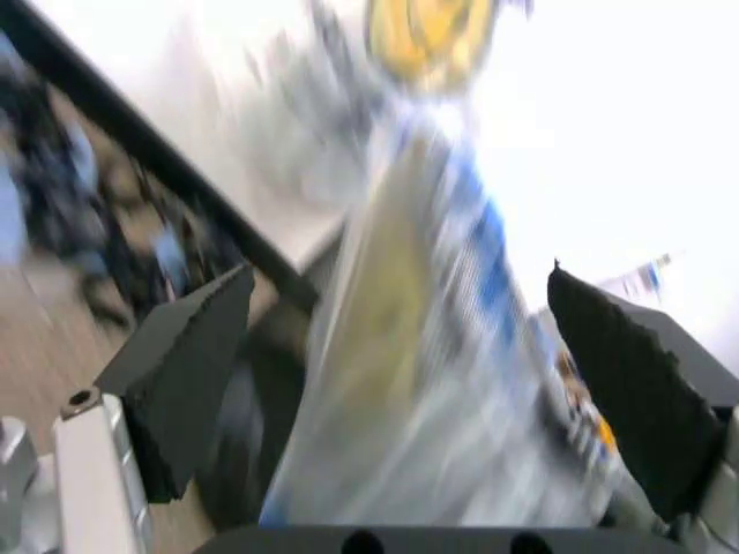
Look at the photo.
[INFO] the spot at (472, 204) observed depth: 34.8 cm
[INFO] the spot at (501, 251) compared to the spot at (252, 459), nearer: The spot at (501, 251)
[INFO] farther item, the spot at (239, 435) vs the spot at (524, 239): The spot at (524, 239)
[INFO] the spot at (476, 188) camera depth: 35.0 cm
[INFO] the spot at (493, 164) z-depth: 51.1 cm
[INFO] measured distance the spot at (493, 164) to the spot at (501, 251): 17.8 cm
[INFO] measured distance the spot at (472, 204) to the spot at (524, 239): 30.9 cm
